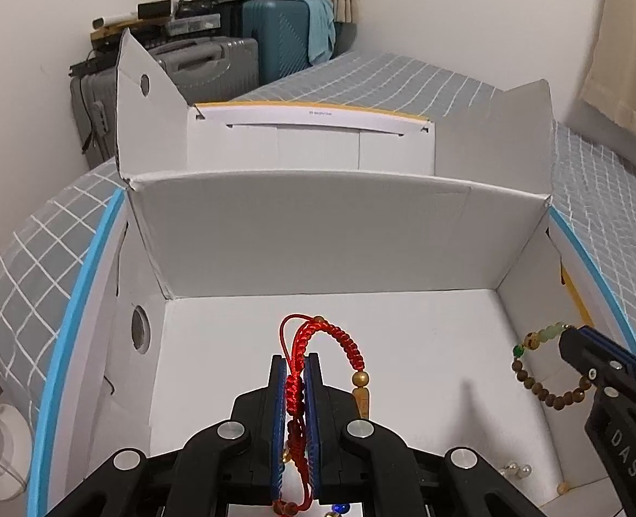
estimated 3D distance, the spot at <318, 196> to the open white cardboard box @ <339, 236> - 0.04 metres
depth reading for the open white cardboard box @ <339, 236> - 0.24 metres
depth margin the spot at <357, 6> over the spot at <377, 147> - 0.49 metres
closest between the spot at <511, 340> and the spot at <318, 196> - the spot at <318, 196>
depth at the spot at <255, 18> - 0.74 metres
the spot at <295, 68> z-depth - 0.91 metres
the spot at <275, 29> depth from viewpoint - 0.76 metres
